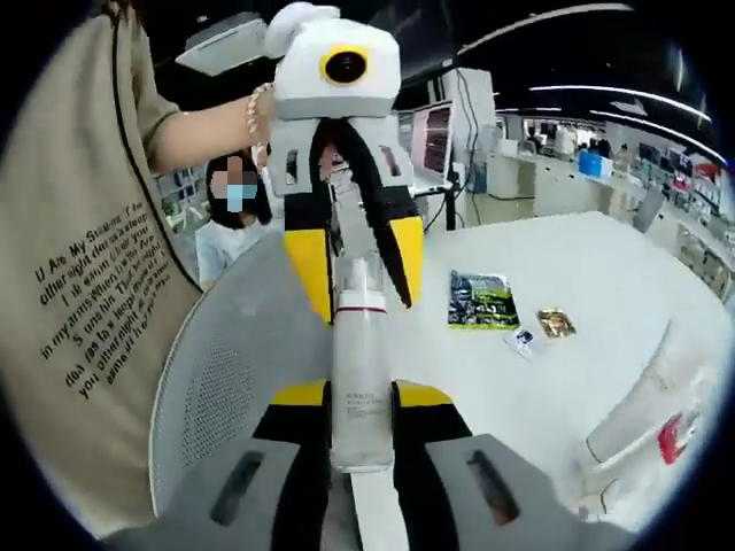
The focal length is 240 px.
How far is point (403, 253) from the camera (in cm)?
12.7
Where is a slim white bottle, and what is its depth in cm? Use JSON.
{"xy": [361, 385], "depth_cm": 9.8}
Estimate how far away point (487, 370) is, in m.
0.264
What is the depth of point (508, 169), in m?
2.866
